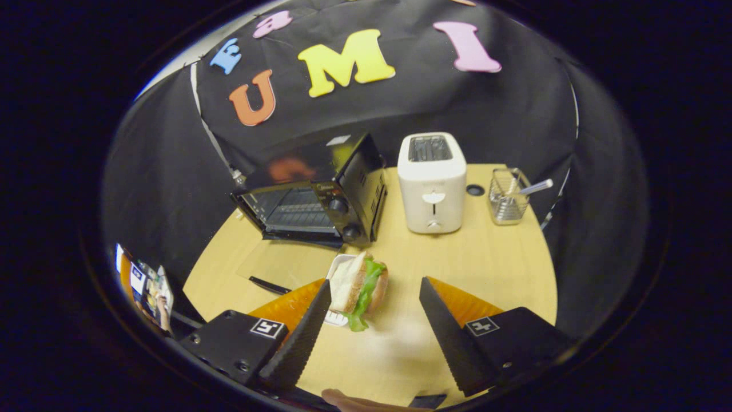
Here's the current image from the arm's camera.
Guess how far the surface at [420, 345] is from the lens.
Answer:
201 mm.
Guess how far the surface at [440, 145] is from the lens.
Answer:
388 mm.
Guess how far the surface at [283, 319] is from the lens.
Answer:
76 mm.
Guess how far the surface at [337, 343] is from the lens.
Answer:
231 mm.
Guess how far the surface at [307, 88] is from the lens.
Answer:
542 mm.
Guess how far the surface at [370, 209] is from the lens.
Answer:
387 mm.
